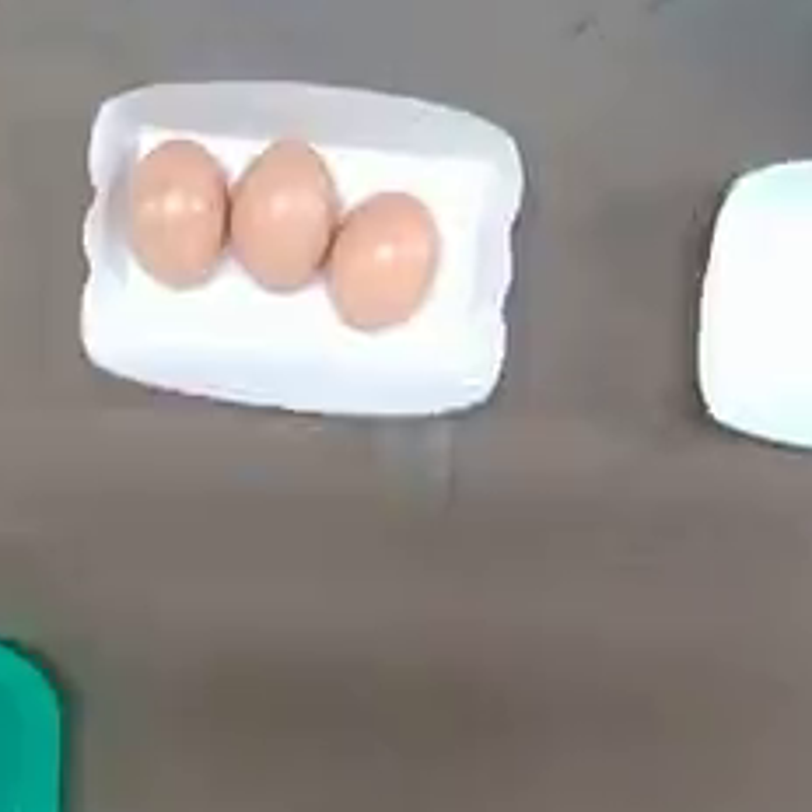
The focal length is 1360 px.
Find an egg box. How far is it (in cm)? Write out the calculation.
Pixel: (225, 341)
Opposite edges: (85, 225), (509, 270)
Size in the image = sqrt((509 - 85)^2 + (270 - 225)^2) = 426 px
True size: about 17.4 cm
Distance = focal length * true size / size in the image = 1360 * 17.4 / 426 = 55.5 cm
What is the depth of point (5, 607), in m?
0.601
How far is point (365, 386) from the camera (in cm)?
56.2
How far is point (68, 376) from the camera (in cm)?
57.9
